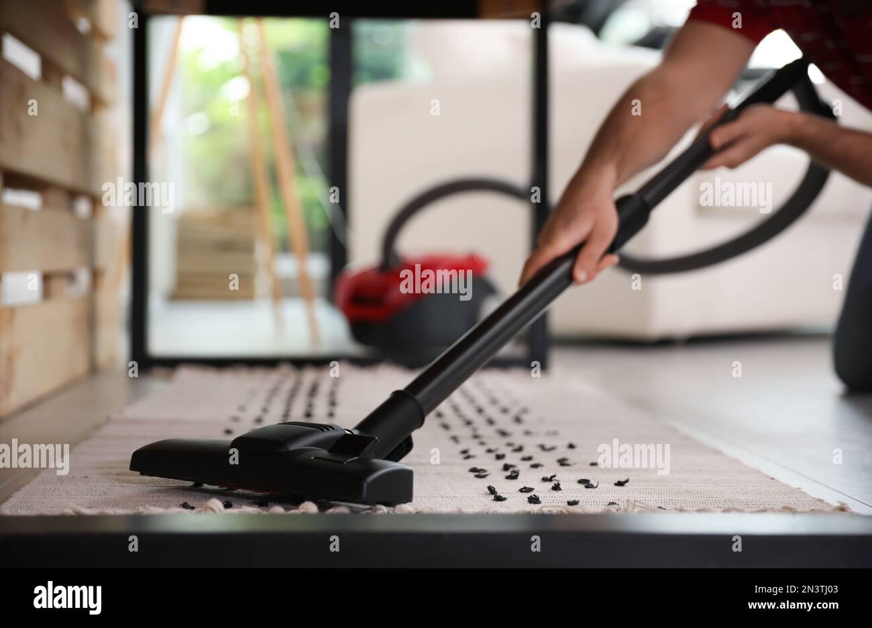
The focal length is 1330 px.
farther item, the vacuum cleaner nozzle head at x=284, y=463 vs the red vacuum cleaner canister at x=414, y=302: red vacuum cleaner canister
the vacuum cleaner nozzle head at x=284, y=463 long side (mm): 251
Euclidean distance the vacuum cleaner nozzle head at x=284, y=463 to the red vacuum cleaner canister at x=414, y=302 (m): 1.326
